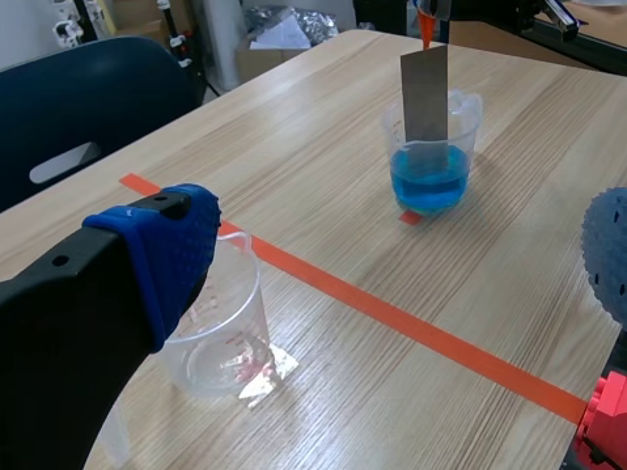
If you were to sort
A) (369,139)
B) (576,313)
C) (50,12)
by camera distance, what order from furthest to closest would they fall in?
(50,12)
(369,139)
(576,313)

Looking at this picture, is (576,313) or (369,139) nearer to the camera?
(576,313)

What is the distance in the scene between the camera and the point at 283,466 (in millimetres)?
332

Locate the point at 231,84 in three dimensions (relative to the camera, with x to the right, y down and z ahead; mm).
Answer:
(-395, -729, 2497)

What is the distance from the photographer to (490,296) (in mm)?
414

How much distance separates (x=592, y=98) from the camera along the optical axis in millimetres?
642

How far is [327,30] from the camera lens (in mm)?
2268

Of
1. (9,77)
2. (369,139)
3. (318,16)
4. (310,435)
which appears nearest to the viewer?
(310,435)

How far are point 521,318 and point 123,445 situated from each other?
0.979 ft

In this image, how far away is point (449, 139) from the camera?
0.453 metres

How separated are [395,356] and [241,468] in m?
0.130

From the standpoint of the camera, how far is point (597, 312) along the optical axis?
15.20 inches

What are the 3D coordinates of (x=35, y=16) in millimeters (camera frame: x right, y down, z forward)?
(-1046, -828, 1982)

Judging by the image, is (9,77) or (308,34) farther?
(308,34)

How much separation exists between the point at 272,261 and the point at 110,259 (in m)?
0.391

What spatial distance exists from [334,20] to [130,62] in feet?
5.671

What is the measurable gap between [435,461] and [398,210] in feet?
0.843

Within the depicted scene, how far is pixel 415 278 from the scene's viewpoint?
441mm

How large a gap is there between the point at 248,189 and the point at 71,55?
40.7 centimetres

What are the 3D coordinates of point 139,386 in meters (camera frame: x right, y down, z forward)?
(-0.128, 0.112, 0.394)

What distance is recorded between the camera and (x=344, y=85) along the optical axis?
2.486 ft

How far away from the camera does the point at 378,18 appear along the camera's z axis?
2.372m

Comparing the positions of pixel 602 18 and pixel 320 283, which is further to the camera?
pixel 602 18
